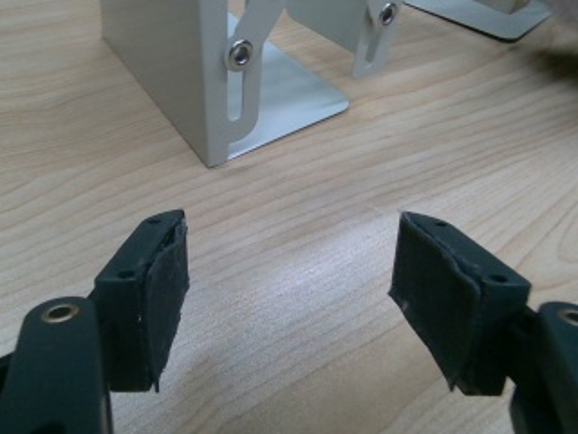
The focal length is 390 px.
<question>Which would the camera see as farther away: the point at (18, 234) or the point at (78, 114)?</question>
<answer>the point at (78, 114)</answer>
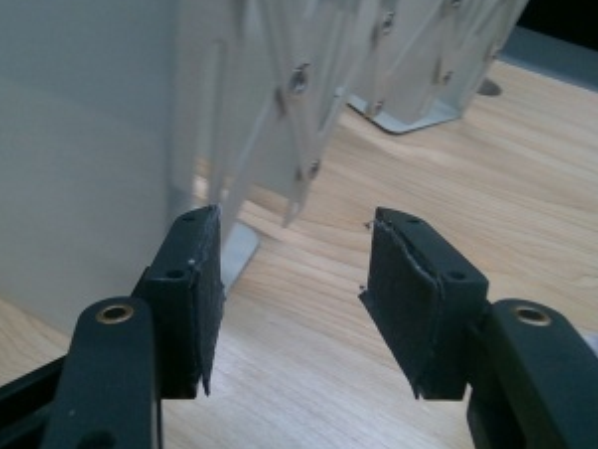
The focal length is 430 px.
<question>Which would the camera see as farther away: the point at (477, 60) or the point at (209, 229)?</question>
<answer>the point at (477, 60)</answer>
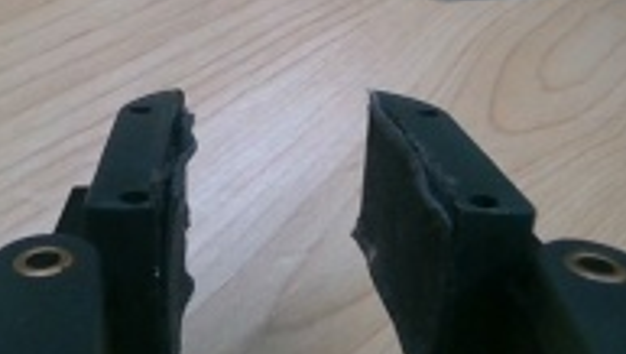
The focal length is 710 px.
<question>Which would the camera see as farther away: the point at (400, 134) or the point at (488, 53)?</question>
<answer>the point at (488, 53)</answer>
